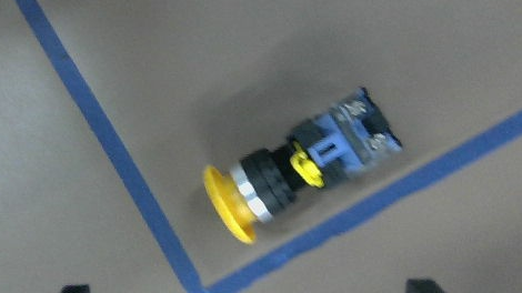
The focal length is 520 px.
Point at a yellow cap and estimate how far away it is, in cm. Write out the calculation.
Pixel: (234, 212)
Opposite edges: (218, 212), (243, 197)
Span in pixels = √((243 - 218)² + (212 - 197)²) = 29 px
True span ≈ 1.5 cm
Depth = focal length × true span / span in pixels = 520 × 1.5 / 29 = 26.9 cm
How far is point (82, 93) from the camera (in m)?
0.274
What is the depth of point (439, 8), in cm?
26.4
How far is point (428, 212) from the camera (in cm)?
26.4
